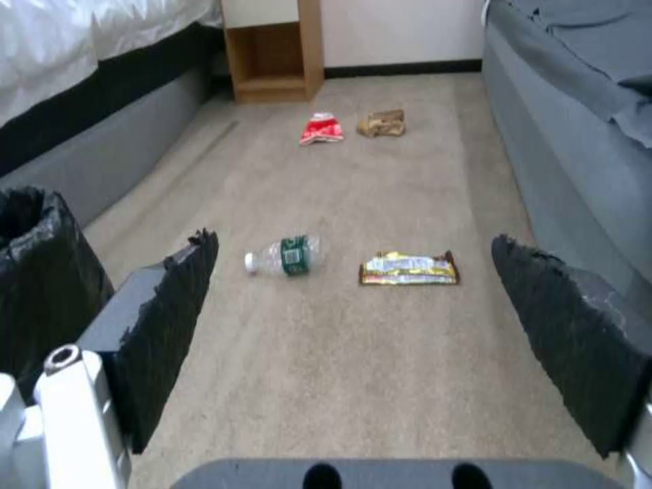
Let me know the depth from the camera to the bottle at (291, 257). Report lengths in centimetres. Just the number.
72.6
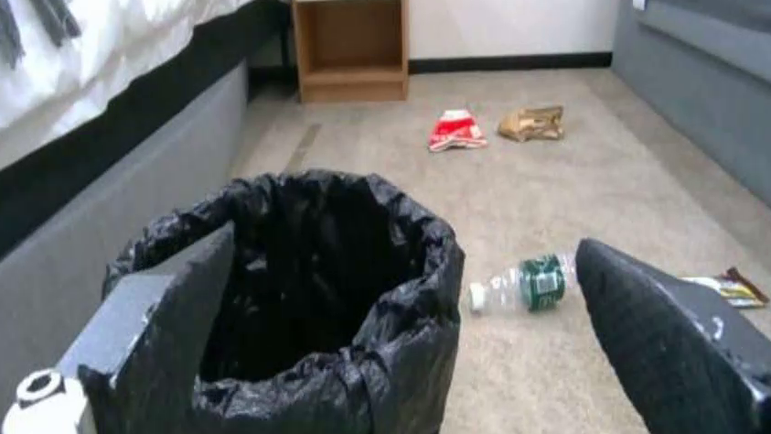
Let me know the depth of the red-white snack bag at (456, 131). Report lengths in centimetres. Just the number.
130.9
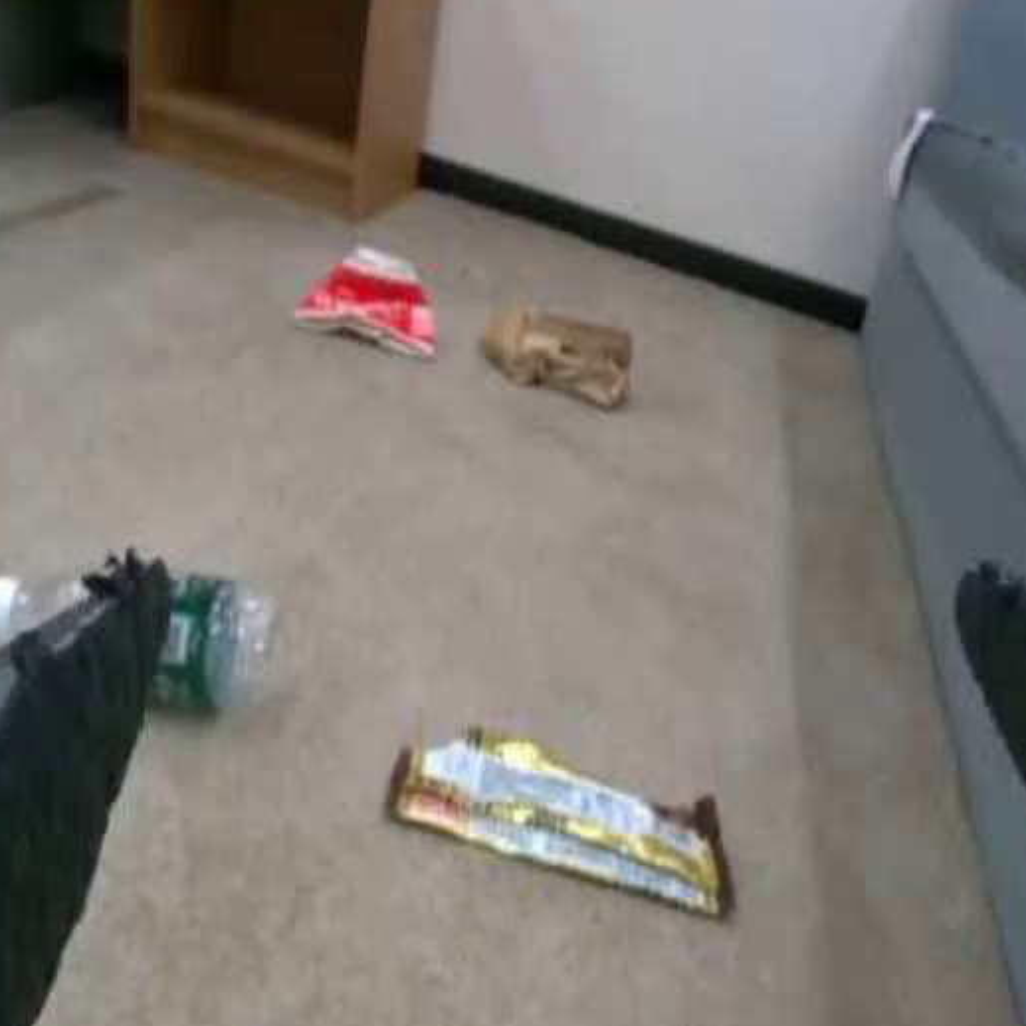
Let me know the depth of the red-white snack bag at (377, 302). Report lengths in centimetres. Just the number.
116.1
